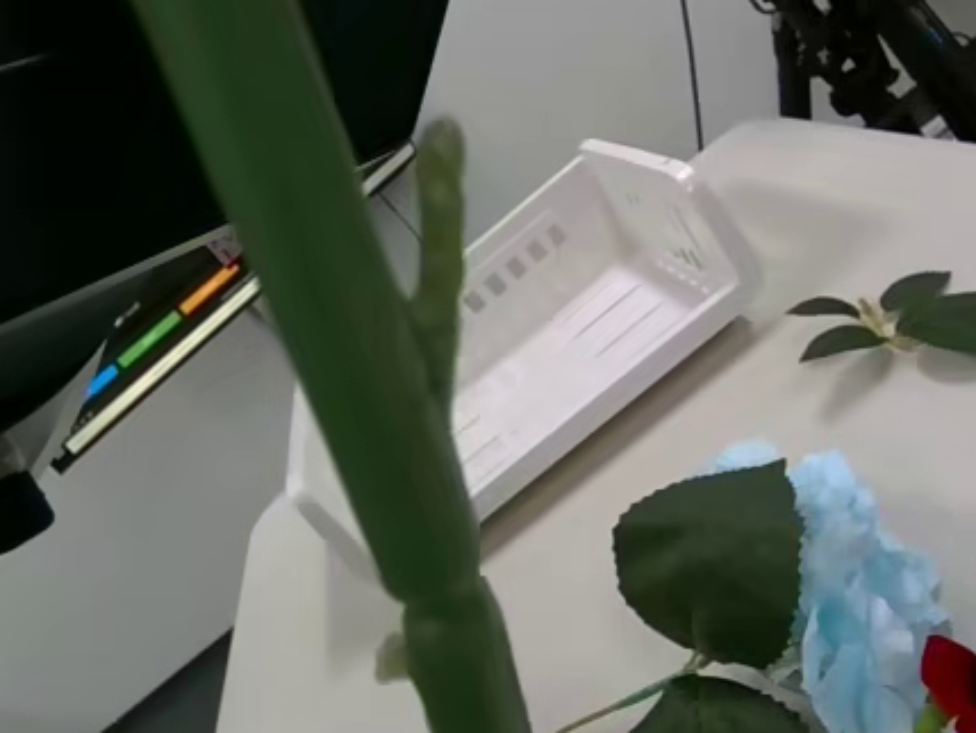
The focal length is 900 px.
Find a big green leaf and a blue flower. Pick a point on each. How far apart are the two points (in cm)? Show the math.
Big green leaf: pixel (720, 567), depth ~ 36.1 cm
Blue flower: pixel (863, 622), depth ~ 32.8 cm
Offset in the image plane ~ 4.7 cm
Depth offset = 36.1 - 32.8 = 3.3 cm
Total distance = sqrt(offset in the image plane**2 + depth offset**2) = sqrt(4.7**2 + 3.3**2) = 5.7 cm
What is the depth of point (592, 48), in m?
2.328
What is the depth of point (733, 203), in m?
0.834
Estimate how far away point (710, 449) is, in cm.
56.8
